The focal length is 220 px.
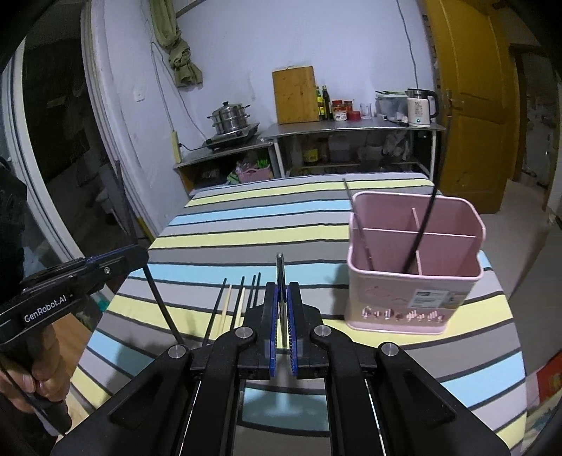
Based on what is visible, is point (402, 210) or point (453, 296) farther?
point (402, 210)

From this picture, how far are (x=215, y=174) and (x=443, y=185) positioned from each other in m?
1.721

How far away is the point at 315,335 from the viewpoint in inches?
3.00

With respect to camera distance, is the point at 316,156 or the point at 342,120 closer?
the point at 342,120

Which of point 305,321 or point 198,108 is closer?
point 305,321

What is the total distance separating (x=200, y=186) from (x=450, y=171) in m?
1.906

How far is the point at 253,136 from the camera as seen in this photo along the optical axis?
4.589ft

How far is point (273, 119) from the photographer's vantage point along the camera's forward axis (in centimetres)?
154.8

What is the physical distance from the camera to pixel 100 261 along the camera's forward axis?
0.111m

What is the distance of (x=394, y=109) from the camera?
44.61 inches

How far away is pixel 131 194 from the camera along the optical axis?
119.9 centimetres

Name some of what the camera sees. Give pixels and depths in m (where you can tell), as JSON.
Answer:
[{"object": "pink holder", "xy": [415, 280], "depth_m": 0.167}, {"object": "striped tabletop", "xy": [316, 242], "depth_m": 0.400}, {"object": "metal chopstick", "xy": [279, 269]}]

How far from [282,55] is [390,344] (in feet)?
5.908

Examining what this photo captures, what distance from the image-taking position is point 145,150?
1.125 m

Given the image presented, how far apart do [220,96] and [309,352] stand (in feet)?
6.241

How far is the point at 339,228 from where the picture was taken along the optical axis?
0.420m

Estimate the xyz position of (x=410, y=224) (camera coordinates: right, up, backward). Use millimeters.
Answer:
(157, 13, -226)

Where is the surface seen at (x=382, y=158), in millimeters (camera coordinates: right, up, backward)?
(767, 572, -1403)
